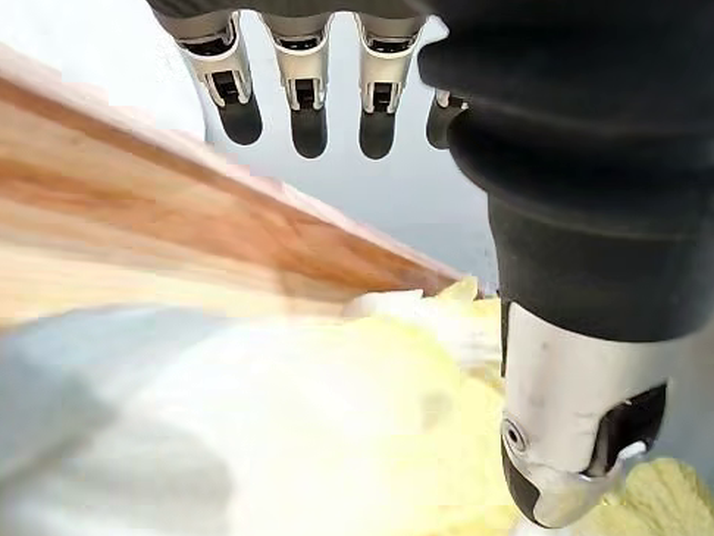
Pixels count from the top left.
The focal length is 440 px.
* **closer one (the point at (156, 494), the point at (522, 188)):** the point at (522, 188)
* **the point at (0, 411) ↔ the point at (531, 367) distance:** 14 cm
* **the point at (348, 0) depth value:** 8 cm
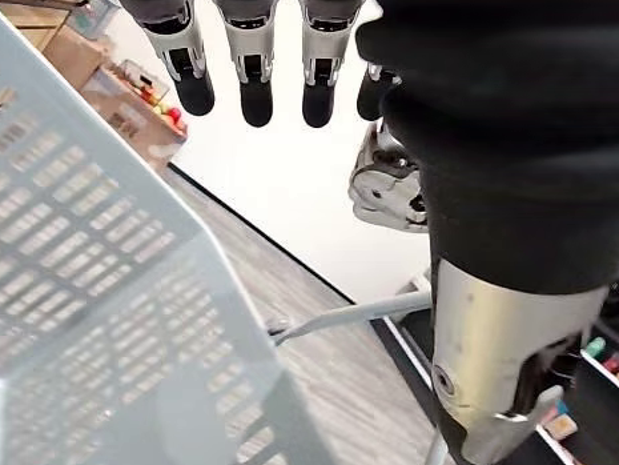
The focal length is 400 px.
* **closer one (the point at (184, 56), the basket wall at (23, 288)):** the point at (184, 56)
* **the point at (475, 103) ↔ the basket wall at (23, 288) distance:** 32 cm
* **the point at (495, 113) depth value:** 7 cm
